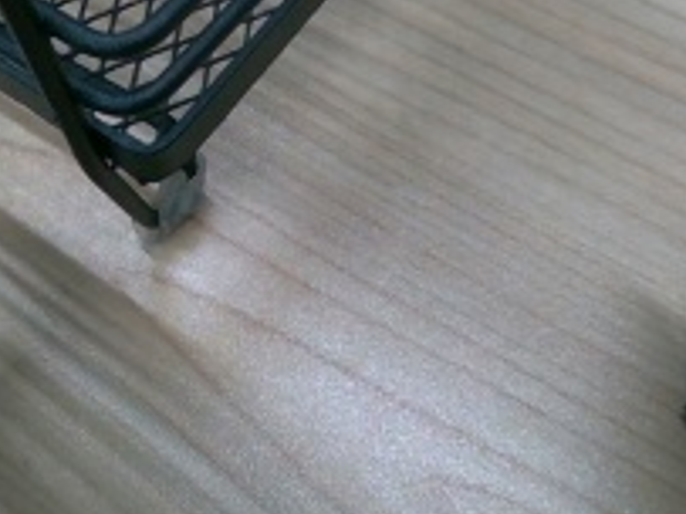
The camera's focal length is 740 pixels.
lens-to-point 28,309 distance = 9.6 cm
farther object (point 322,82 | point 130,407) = point 322,82
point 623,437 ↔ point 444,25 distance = 6.8 cm
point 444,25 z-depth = 12.2 cm
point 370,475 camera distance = 9.2 cm
